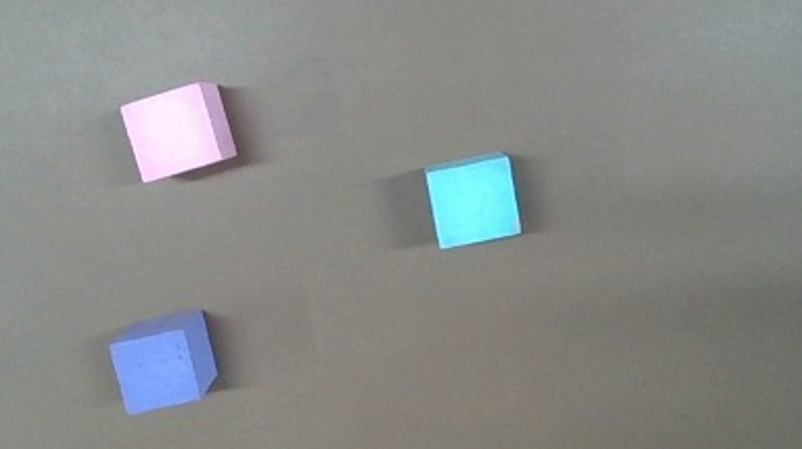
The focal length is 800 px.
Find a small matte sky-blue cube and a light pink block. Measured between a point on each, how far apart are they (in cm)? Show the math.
Small matte sky-blue cube: pixel (474, 193), depth ≈ 59.1 cm
Light pink block: pixel (177, 128), depth ≈ 58.9 cm
Difference across the image ≈ 22.6 cm
Depth difference = 59.1 − 58.9 = 0.2 cm
Distance = √(difference across the image² + depth difference²) = √(22.6² + 0.2²) = 22.6 cm
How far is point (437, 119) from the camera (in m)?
0.641
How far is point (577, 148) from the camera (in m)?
0.642
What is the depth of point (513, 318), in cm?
66.7
